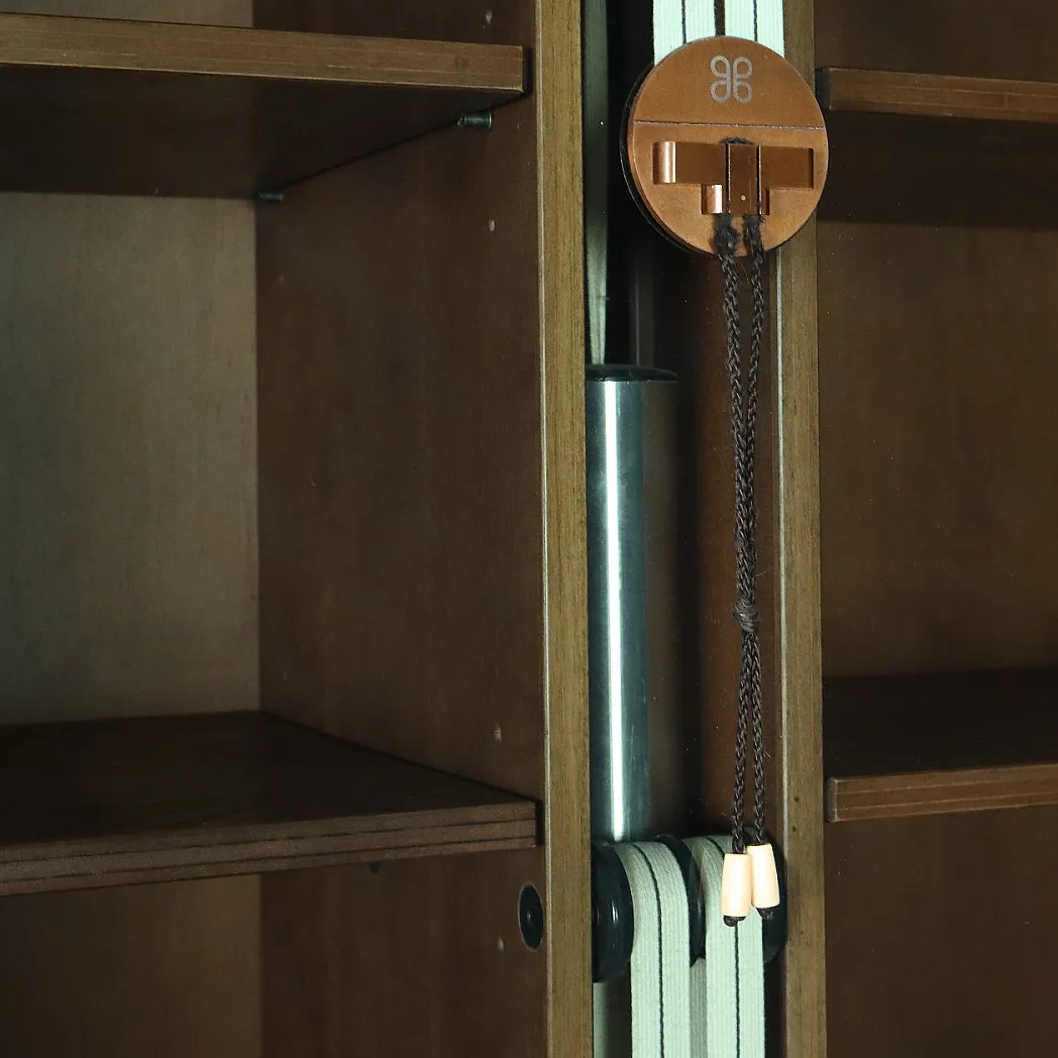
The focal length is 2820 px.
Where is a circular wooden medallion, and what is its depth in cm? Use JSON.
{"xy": [725, 140], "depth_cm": 111.3}
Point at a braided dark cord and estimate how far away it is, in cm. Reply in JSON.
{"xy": [744, 504], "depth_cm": 111.1}
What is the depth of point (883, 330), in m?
1.533
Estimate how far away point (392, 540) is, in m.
1.236
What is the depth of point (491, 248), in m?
1.127
